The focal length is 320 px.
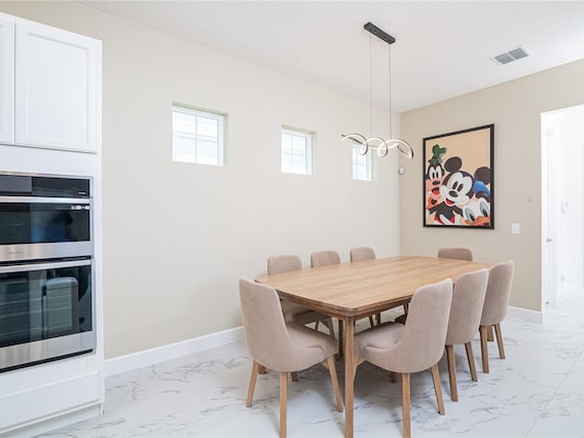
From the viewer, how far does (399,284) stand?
89.2 inches

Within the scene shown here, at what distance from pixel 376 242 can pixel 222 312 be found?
8.73 ft

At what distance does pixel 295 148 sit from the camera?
4.07 meters

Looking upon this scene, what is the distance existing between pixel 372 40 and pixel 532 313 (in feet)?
11.9

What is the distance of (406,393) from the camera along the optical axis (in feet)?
5.90

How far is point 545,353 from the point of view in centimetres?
288

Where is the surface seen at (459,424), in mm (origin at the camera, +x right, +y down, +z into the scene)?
(1012, 1242, 1912)

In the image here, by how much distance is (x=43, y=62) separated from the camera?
71.5 inches

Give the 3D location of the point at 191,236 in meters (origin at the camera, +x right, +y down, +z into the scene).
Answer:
(-0.97, 0.17, 3.05)

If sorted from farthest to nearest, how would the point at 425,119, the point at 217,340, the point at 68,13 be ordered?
1. the point at 425,119
2. the point at 217,340
3. the point at 68,13

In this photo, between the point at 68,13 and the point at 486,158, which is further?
the point at 486,158

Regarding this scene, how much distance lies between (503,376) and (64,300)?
10.4ft

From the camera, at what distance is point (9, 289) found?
1.73 meters

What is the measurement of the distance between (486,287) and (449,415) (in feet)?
3.11

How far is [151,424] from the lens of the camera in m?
1.95

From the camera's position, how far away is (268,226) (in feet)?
11.8

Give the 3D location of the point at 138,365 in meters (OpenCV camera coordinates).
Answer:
(-1.32, 1.26, 2.71)

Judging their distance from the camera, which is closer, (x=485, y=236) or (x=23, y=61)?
(x=23, y=61)

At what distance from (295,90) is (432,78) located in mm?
1702

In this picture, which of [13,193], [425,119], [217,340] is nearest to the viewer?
[13,193]

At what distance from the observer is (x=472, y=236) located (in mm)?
4409

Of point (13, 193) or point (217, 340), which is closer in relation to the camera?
point (13, 193)

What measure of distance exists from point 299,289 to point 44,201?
161cm
